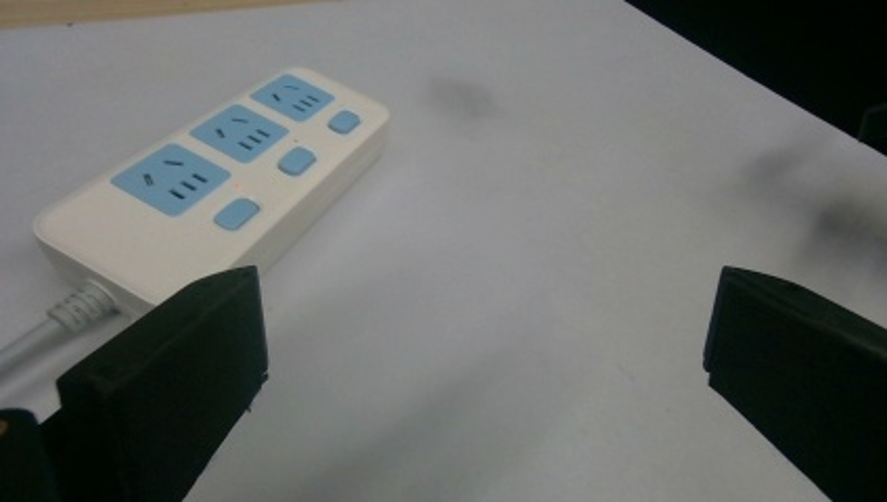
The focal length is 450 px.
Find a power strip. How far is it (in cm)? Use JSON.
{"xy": [208, 203], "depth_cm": 19.0}
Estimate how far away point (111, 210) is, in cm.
17.7
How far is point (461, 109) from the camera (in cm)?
33.5
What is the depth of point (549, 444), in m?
0.190
